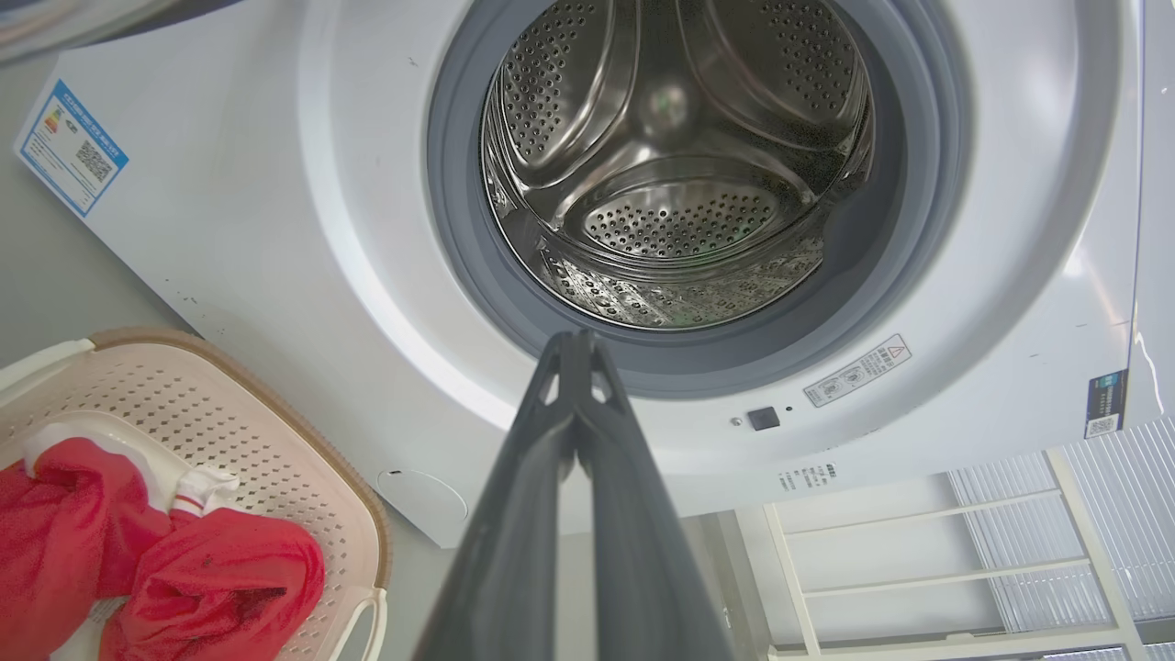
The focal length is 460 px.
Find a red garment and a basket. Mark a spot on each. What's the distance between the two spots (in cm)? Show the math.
Red garment: at (230, 579), depth ≈ 32.2 cm
Basket: at (144, 384), depth ≈ 35.0 cm
Offset in the image plane ≈ 16.6 cm
Depth offset = 35.0 - 32.2 = 2.8 cm
Distance = √(offset in the image plane² + depth offset²) = √(16.6² + 2.8²) = 16.8 cm
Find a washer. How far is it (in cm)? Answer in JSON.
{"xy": [304, 212], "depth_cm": 33.5}
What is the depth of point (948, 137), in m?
0.25
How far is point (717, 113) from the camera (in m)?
0.61
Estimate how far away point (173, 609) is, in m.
0.31
